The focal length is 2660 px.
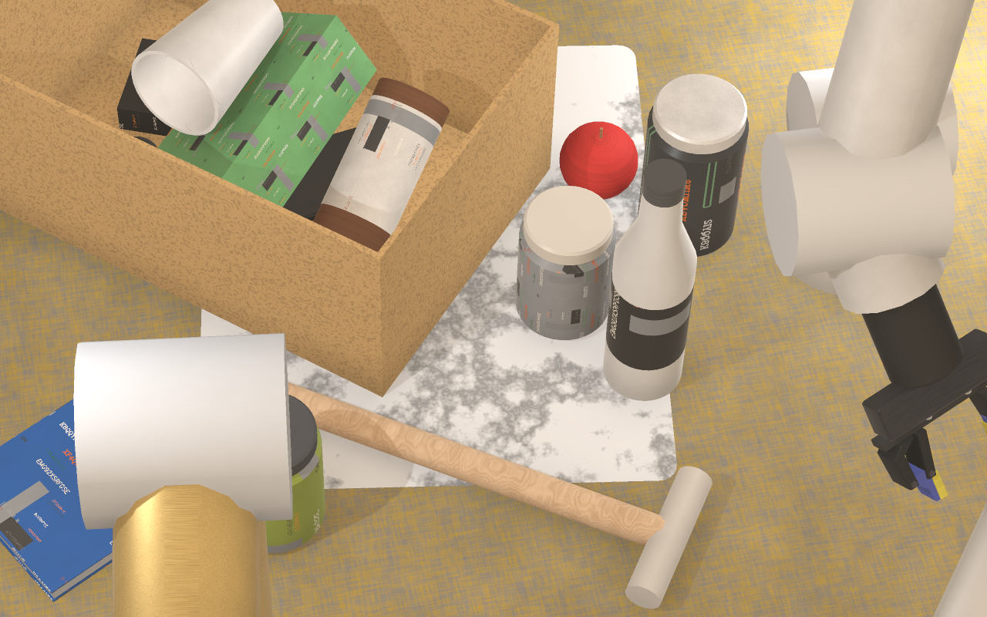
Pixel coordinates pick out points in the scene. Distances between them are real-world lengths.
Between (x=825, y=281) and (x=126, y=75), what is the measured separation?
1.958ft

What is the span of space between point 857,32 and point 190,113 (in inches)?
21.64

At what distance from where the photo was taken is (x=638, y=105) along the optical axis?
7.146 feet

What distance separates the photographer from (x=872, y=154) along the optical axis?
67.85 inches

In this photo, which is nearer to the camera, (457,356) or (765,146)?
(765,146)

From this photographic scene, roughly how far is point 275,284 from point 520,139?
225mm

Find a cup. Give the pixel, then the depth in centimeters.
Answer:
[206,62], 195.7 centimeters

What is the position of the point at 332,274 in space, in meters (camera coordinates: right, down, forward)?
(-0.116, -0.024, 1.910)

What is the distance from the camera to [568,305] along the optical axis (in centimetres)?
199.2

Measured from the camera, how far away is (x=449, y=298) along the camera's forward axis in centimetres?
204.3

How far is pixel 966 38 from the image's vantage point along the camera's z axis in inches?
87.82

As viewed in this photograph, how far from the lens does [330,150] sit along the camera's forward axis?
6.980 ft

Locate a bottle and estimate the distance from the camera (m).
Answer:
[382,163], 2.013 m

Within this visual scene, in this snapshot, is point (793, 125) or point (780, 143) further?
point (793, 125)

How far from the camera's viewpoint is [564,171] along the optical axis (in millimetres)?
2093

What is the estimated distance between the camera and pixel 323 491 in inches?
74.98

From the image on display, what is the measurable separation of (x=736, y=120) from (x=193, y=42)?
408 millimetres

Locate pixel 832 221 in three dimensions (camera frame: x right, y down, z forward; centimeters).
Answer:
(21.9, -5.6, 171.9)

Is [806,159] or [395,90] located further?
[395,90]
